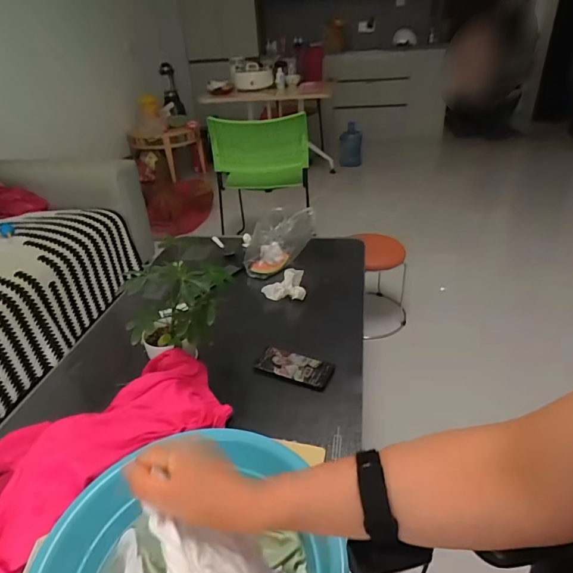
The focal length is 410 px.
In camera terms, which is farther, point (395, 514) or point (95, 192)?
point (95, 192)

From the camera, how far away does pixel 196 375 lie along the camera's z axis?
83.1 cm

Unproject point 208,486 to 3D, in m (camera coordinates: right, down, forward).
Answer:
(-0.066, 0.168, 0.348)

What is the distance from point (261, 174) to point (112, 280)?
0.840 meters

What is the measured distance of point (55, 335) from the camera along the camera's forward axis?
4.931 ft

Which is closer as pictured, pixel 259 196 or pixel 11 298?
pixel 11 298

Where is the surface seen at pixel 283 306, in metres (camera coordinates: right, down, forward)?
(-0.007, 0.054, 1.119)

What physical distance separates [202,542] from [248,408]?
0.451 m

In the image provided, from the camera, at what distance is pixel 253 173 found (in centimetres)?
194.5

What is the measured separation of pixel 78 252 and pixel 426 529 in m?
1.623

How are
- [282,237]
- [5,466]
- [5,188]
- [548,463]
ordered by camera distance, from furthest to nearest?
[5,188] > [282,237] > [5,466] > [548,463]

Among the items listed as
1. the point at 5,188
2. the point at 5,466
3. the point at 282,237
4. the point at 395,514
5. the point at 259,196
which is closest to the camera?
the point at 395,514

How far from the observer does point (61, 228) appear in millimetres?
1595

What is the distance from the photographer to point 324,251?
4.703 feet

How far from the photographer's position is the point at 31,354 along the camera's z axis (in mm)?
1397

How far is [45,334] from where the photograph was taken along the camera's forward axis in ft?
4.784

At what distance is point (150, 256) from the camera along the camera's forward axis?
207.7cm

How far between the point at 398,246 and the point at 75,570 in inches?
58.99

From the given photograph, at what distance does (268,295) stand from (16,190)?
1.366 m

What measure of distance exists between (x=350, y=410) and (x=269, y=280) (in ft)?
1.758

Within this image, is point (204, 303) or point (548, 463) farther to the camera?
point (204, 303)

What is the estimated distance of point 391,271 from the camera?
1.832 m

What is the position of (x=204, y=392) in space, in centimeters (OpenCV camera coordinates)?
(-16.2, 21.0, 81.6)
